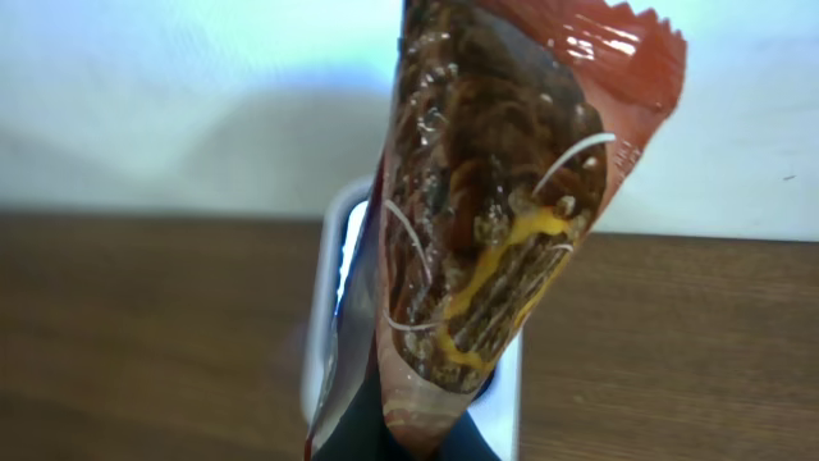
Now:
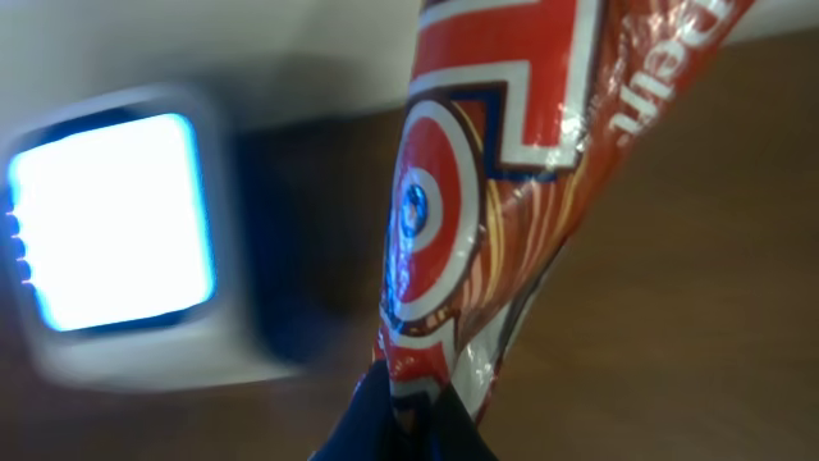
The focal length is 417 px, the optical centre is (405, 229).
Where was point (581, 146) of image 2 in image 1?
moved
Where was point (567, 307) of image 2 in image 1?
out of view
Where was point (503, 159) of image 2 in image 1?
moved
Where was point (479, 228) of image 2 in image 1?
moved
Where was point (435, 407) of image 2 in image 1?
on the gripper
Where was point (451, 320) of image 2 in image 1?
moved
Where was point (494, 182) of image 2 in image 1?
moved
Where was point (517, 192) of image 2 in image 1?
moved
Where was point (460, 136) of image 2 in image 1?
moved
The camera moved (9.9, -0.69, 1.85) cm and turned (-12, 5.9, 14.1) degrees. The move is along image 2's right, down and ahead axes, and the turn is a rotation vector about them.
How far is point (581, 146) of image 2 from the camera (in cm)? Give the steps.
Match in image 1: it moved, so can't triangulate
Depth ≈ 6.3 cm
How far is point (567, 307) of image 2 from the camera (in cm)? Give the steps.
Match in image 1: out of view, so can't triangulate
Depth ≈ 18.6 cm
